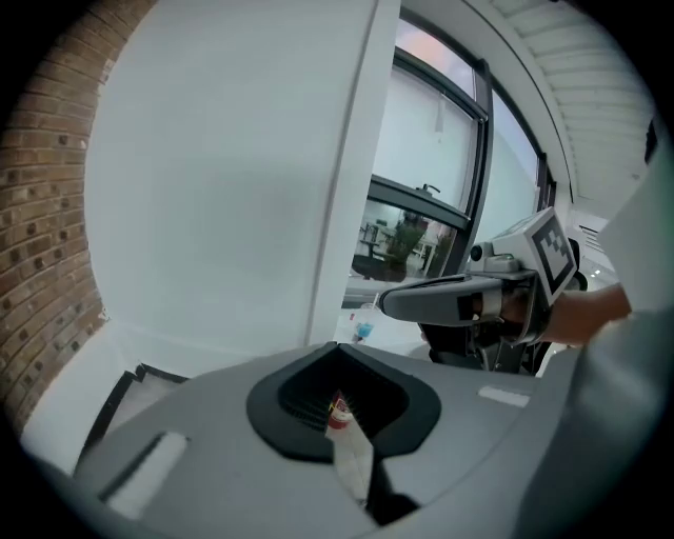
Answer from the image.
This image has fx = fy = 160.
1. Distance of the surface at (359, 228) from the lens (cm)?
Around 44.4 centimeters
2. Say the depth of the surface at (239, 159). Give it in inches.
Around 12.9 inches
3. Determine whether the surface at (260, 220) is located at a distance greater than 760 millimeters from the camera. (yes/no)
No
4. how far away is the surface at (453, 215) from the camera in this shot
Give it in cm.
Around 82.8 centimeters
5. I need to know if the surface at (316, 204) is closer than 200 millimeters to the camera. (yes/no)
No
